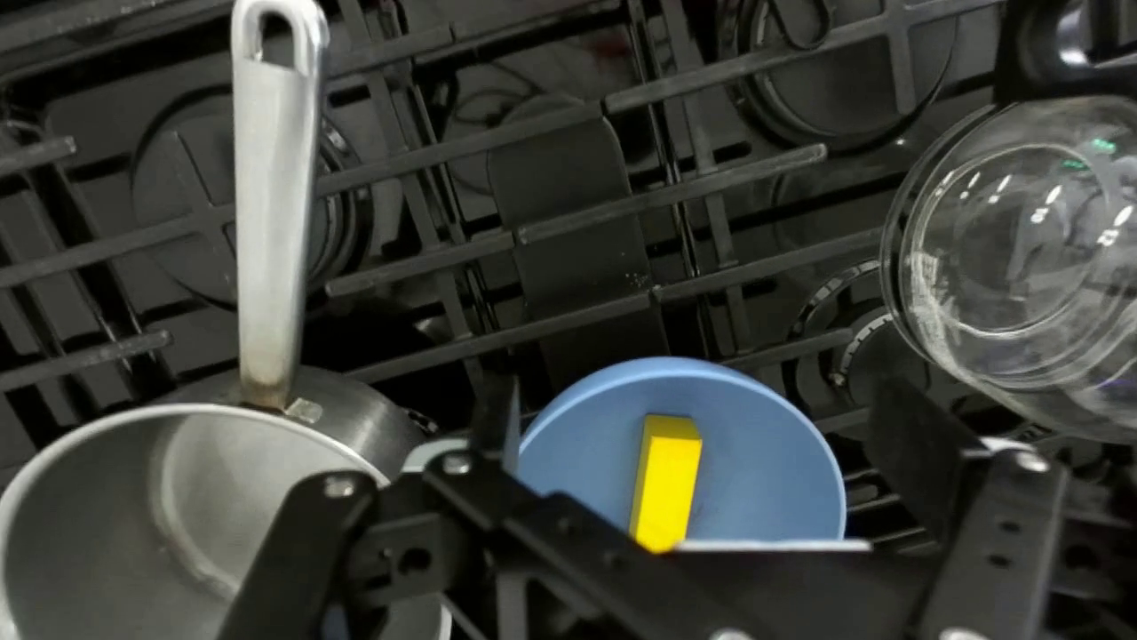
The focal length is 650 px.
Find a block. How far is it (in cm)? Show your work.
Location: (668, 481)
Edges: (636, 479), (693, 488)
Size in the image = √((693 - 636)² + (488 - 479)²) = 58 px
Actual size ≈ 3.0 cm
Distance = focal length × actual size / size in the image = 650 × 3.0 / 58 = 33.6 cm
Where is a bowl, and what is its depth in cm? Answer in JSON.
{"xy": [763, 461], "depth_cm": 34.6}
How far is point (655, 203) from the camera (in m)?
0.33
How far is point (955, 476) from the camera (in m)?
0.12
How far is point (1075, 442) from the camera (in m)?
0.38
